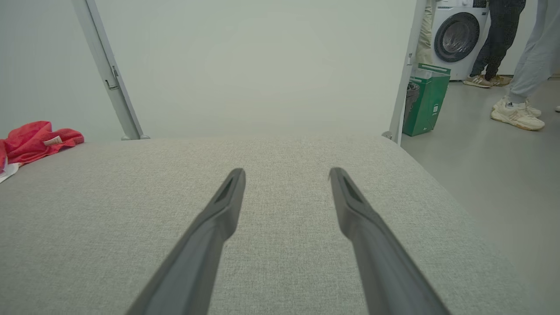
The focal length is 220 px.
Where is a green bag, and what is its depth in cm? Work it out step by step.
Location: (430, 75)
Endpoints: (416, 134), (433, 65)
Span in pixels = sqrt((433 - 416)**2 + (134 - 65)**2) = 71 px
Actual span ~ 41.4 cm
Distance = focal length * actual span / span in pixels = 220 * 41.4 / 71 = 128.3 cm
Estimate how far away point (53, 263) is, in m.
0.213
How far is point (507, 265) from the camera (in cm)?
21.2
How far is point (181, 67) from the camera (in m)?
0.680
